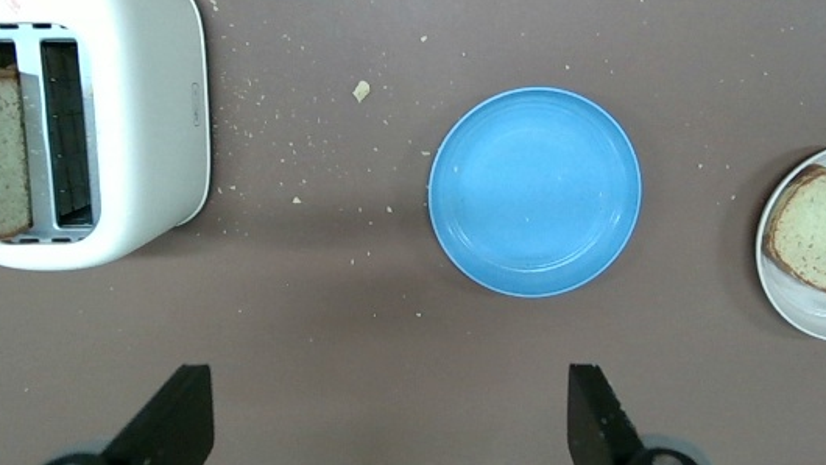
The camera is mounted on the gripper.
- Which has more distance from the camera: the plate at (535, 181) or the toaster at (102, 33)?
(a) the toaster (b) the plate
- b
- Would you mind estimating how wide the plate at (535, 181) is?
(a) 6 cm (b) 20 cm (c) 9 cm (d) 13 cm
- b
